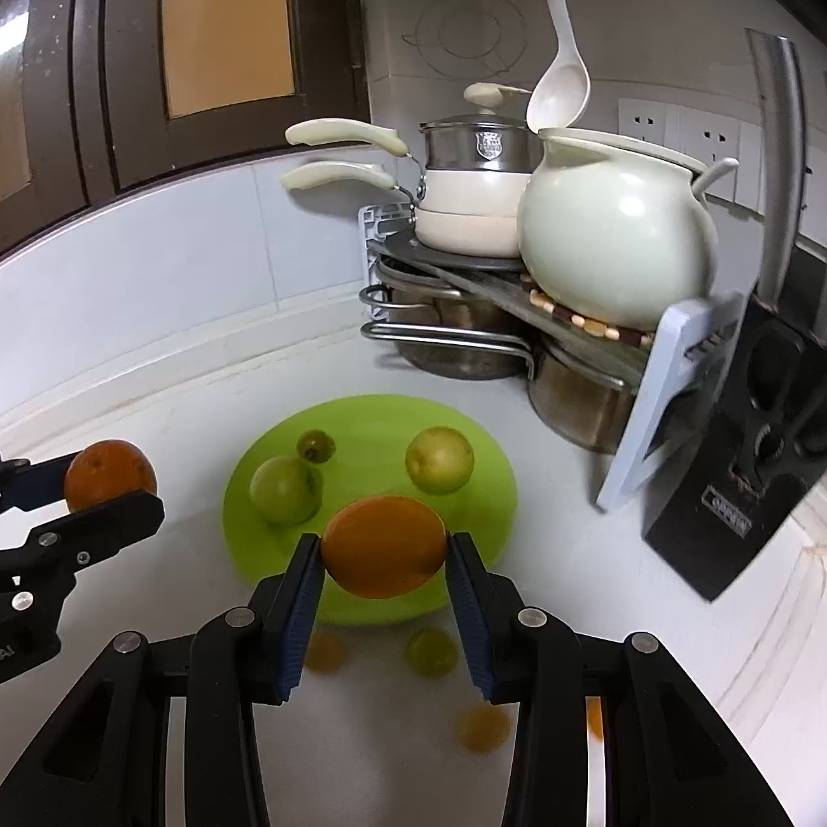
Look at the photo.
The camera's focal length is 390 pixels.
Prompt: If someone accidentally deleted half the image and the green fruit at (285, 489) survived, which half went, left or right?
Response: right

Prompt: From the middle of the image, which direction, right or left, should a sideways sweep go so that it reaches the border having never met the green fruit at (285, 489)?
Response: right

